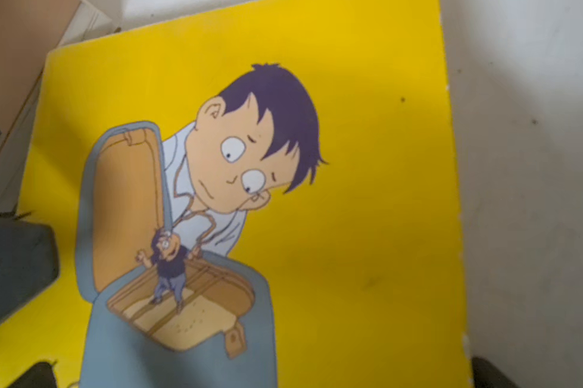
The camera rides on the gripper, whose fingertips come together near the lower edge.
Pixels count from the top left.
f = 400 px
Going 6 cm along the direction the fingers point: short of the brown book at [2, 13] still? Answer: yep
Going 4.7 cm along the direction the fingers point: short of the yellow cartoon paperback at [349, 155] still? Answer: nope
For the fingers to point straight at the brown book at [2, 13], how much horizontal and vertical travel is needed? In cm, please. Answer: 11.9 to the left, then 6.1 up
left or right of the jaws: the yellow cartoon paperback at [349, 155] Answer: right
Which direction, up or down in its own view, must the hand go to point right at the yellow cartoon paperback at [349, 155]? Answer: up
